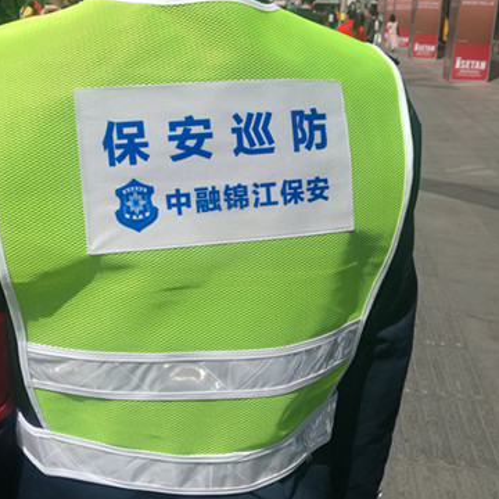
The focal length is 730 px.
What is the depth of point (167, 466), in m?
0.764
